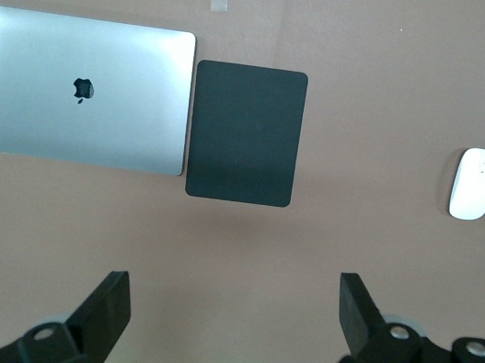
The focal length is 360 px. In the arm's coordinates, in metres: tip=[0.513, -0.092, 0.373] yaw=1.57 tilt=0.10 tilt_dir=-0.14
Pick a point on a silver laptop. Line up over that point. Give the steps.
Silver laptop: at (87, 91)
Going straight down, the gripper lands at: (254, 140)
Offset right in the picture ≈ -0.239 m
Offset up in the picture ≈ 0.078 m
Picture right, in the arm's axes = (cos(yaw), sin(yaw)) = (cos(1.57), sin(1.57)) = (0.001, 1.000)
Picture up, in the arm's axes = (-sin(yaw), cos(yaw)) = (-1.000, 0.001)
Move = offset right · picture right + offset up · picture up = -0.239 · (0.001, 1.000) + 0.078 · (-1.000, 0.001) = (-0.078, -0.239) m
Goal = tip + move = (0.513, -0.092) + (-0.078, -0.239) = (0.435, -0.331) m
Distance to move = √((-0.078)² + (-0.239)²) = 0.251 m
Lined up before the move (within 0.02 m)? 0.251 ≥ 0.02, so no
